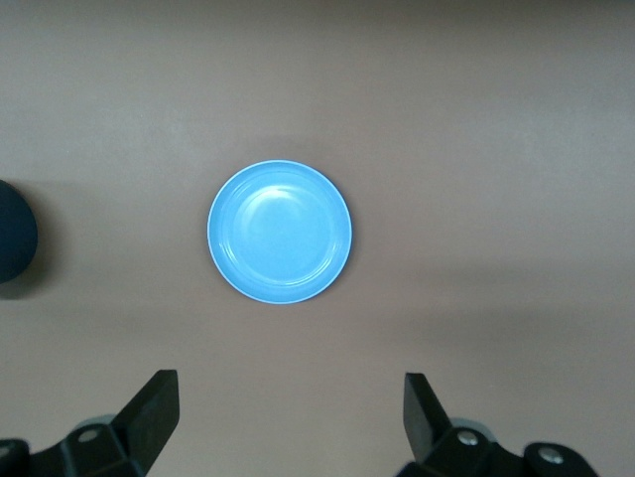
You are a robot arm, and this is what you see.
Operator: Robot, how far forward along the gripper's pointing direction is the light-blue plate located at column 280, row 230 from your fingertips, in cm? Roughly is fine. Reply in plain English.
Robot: The fingertips would draw level with the light-blue plate located at column 280, row 230 after a forward move of 39 centimetres.
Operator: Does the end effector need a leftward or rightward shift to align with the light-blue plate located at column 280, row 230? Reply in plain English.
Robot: Aligning the TCP with the light-blue plate located at column 280, row 230 requires a shift to the left.
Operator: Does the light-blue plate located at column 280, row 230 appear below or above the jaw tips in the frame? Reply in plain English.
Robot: In the frame, the light-blue plate located at column 280, row 230 is above the jaw tips.
